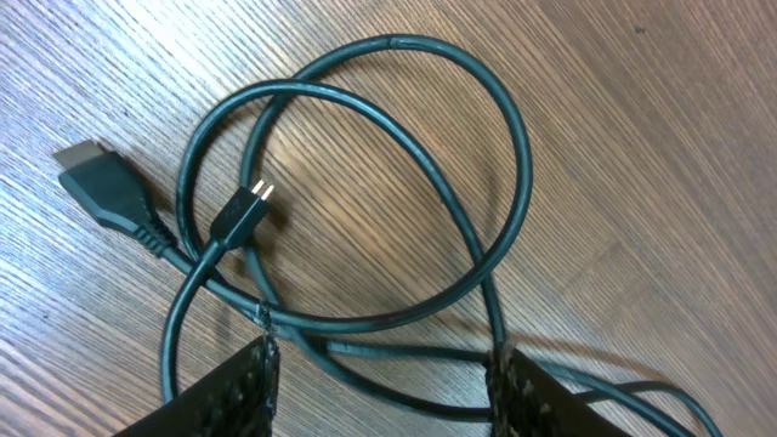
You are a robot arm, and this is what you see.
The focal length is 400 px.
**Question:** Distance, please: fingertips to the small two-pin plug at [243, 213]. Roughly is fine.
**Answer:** 8 centimeters

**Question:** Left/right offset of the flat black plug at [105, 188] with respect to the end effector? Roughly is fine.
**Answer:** 10 centimeters to the left

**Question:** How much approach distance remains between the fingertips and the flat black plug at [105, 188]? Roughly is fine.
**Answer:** 6 centimeters

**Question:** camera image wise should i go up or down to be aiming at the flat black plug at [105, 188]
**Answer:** Up

